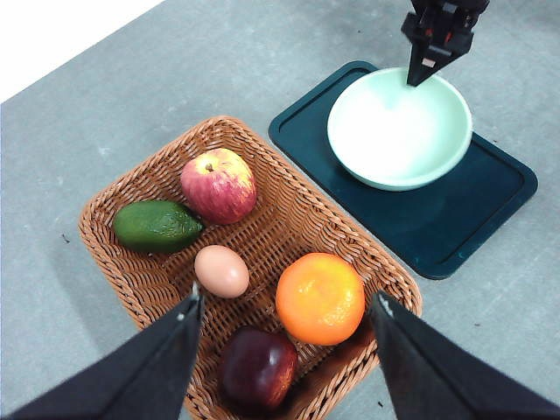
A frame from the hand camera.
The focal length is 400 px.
what is distance of point 161,36 to the camera
Give it in centimeters. Answer: About 61.4 centimetres
Find the depth of point 247,241. Give it in centimeters. Answer: About 42.0 centimetres
Checking: how far is point 283,388 from my camera right now? Give it in centimeters. Answer: About 30.8 centimetres
What is the distance between the camera and point 237,360? Give it in centimeters. Answer: About 30.8 centimetres
I'd like the distance from the camera to point 151,118. Give it in centimeters. Answer: About 53.6 centimetres
From the camera, how far is point 164,213? Give it in centimeters. Answer: About 38.9 centimetres
